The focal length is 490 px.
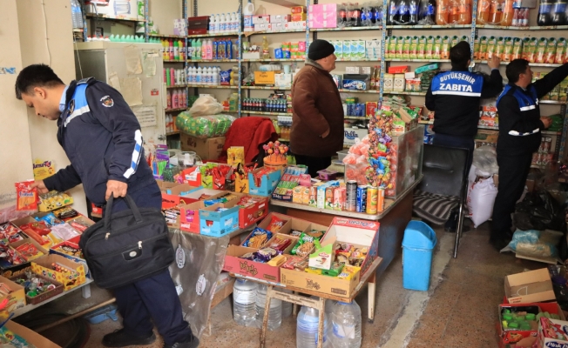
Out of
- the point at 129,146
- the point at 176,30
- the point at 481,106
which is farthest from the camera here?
the point at 176,30

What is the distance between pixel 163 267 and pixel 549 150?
15.7 ft

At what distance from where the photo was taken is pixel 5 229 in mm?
3295

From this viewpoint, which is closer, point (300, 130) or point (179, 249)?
point (179, 249)

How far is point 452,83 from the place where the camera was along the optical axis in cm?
513

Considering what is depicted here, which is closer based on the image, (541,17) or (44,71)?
(44,71)

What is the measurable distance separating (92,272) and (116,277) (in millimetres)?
144

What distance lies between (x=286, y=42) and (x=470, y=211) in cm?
363

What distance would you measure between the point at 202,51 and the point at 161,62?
261cm

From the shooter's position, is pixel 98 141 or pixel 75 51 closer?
pixel 98 141

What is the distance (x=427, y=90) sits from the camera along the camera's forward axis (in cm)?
561

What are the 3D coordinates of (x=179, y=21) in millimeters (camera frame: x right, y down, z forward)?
(-1674, -2439, 7840)

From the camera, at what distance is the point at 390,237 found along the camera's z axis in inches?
154

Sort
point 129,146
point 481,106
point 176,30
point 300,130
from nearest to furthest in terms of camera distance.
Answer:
point 129,146 < point 300,130 < point 481,106 < point 176,30

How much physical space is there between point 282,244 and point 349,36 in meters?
4.43

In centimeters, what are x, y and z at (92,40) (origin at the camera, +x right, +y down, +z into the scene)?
(-205, -143, 526)

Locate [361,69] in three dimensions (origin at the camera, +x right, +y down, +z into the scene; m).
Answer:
(1.03, -1.40, 6.57)

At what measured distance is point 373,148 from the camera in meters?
3.48

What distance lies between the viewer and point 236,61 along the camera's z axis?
754 cm

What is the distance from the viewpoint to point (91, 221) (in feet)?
12.4

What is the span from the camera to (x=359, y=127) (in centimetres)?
661

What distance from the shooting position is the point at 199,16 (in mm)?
8094

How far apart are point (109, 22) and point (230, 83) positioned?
195 centimetres
